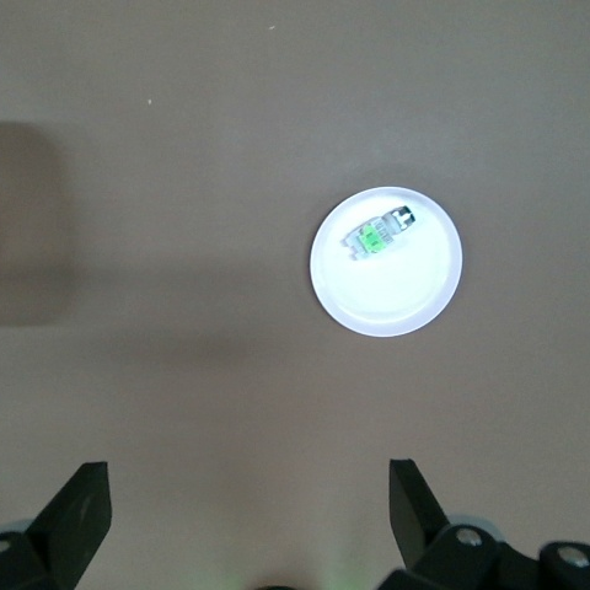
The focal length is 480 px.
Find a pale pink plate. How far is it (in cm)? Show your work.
Pixel: (387, 301)
Edges: (331, 316), (441, 207)
Size in pixels = √((441 - 331)² + (316 - 207)²) = 155 px
Real size ≈ 18.6 cm
Distance from the camera = focal length × real size / size in pixels = 480 × 18.6 / 155 = 57.6 cm
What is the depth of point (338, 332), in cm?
61.5
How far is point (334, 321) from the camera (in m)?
0.61
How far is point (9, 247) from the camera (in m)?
0.61
